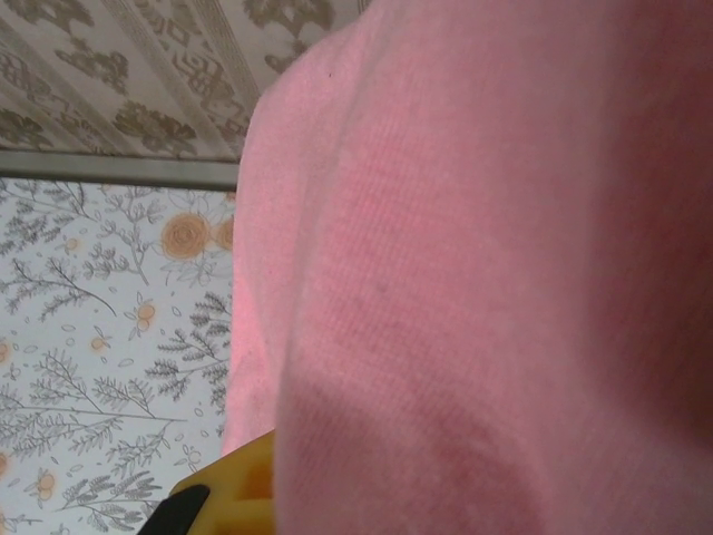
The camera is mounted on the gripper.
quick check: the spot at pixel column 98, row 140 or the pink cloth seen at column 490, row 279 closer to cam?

pink cloth seen at column 490, row 279

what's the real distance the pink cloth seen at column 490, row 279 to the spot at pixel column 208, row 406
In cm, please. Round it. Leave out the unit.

29

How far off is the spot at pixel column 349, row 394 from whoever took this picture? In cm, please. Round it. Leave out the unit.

6

